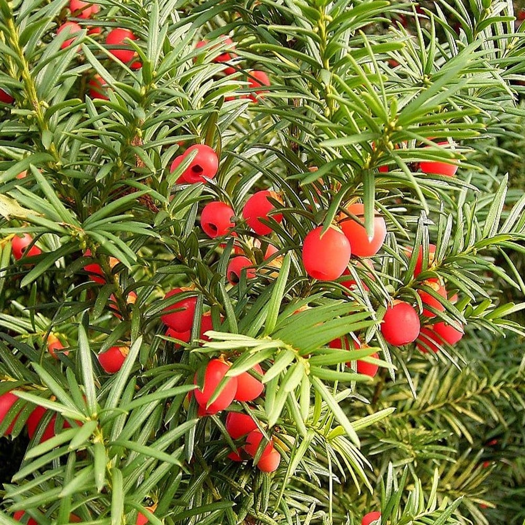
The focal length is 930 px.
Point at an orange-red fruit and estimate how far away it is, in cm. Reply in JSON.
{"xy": [325, 253], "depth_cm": 19.4}
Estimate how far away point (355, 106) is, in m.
0.179
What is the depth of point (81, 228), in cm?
19.6
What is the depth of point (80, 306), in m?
0.222
